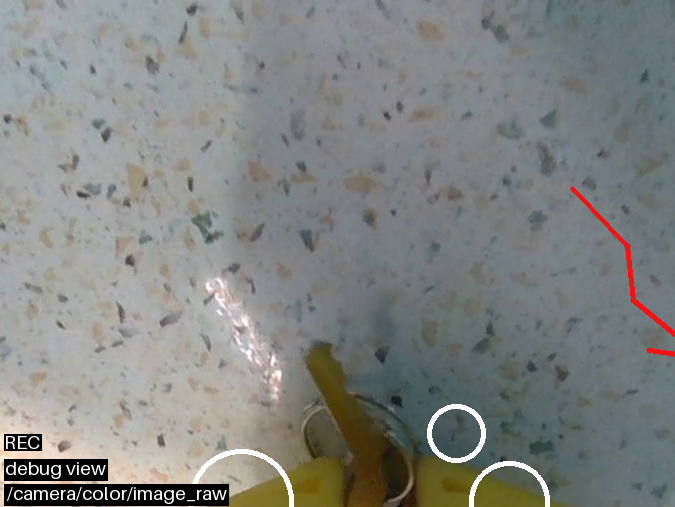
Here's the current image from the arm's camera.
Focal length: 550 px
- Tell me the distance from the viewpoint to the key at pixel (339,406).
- 9.1 centimetres
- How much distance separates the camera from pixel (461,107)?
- 8.6 centimetres
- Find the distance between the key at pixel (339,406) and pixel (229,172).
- 4.3 centimetres
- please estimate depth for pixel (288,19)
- 9.0 centimetres
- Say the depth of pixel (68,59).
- 9.6 centimetres
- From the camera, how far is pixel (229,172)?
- 9.3 centimetres
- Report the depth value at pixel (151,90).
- 9.4 centimetres
